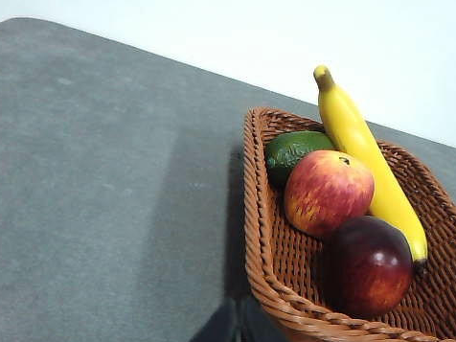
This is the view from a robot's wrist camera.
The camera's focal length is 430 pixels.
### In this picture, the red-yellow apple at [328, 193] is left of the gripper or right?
Hmm, right.

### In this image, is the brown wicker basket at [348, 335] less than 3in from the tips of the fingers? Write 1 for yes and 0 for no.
0

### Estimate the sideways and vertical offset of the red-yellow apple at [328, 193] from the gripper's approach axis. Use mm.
Move 67mm right and 36mm down.

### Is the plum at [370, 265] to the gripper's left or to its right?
Right, I think.

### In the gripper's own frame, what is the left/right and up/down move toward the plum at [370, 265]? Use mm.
Move the gripper 81mm right and 59mm down.

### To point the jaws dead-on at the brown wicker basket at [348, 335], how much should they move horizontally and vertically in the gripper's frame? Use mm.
The gripper should go 52mm right and 63mm down.

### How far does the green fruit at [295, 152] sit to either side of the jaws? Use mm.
Close to 50mm right.

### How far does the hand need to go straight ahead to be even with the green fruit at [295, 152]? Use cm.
I'd say 28.2cm.

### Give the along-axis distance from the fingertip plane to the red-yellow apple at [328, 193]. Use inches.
The red-yellow apple at [328, 193]: 8.3in.

